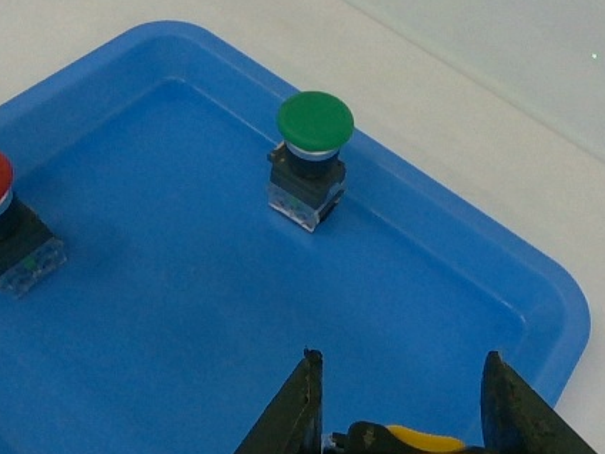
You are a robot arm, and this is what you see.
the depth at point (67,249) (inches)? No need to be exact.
About 12 in
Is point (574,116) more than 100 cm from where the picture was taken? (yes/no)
No
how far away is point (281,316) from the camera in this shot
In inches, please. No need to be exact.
About 12 in
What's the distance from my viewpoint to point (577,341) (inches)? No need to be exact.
About 11 in
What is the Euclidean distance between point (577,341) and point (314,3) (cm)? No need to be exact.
About 33 cm
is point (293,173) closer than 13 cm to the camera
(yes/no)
No
